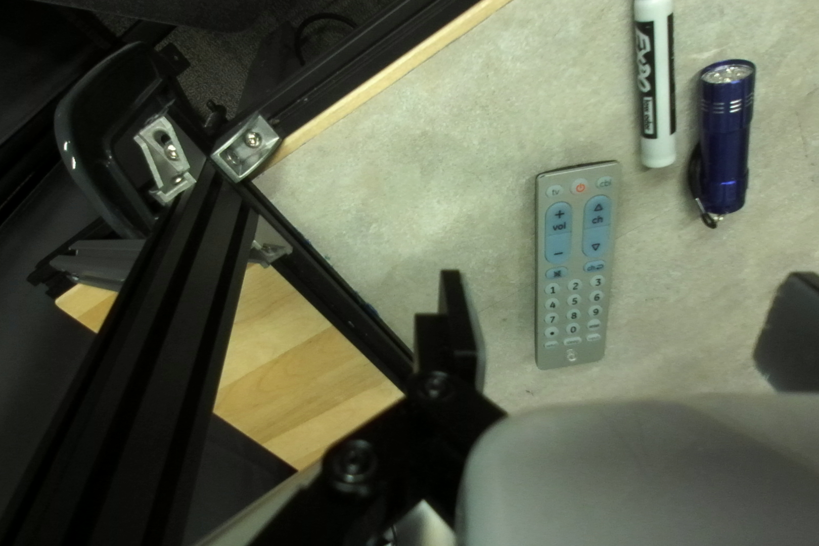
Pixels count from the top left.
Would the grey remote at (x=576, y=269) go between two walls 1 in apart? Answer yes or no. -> No
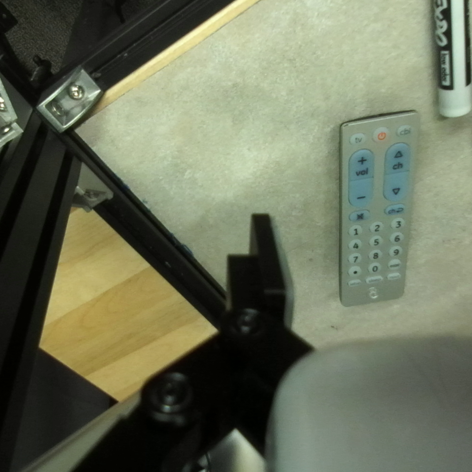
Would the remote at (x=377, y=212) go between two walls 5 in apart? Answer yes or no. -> Yes
